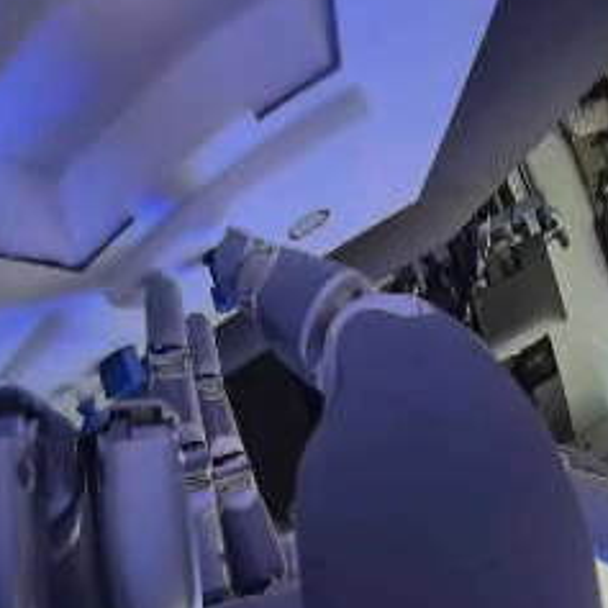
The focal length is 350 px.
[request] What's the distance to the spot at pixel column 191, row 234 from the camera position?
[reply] 123 mm
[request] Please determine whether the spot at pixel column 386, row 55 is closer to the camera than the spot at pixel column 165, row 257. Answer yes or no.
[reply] yes
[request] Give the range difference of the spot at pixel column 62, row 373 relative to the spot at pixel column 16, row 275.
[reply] 76 mm
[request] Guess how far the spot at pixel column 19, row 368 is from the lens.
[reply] 120 mm
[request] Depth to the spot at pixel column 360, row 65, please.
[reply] 97 mm
